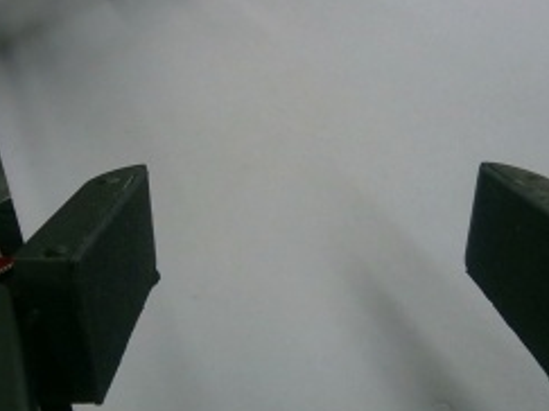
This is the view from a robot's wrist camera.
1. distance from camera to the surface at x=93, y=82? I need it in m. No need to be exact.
0.30 m.
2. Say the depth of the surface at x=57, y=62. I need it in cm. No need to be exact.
32 cm.
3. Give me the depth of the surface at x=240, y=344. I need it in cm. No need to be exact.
17 cm.
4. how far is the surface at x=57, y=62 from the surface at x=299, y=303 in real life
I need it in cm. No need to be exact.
25 cm.
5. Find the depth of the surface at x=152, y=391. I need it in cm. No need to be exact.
17 cm.
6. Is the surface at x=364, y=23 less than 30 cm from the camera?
Yes.
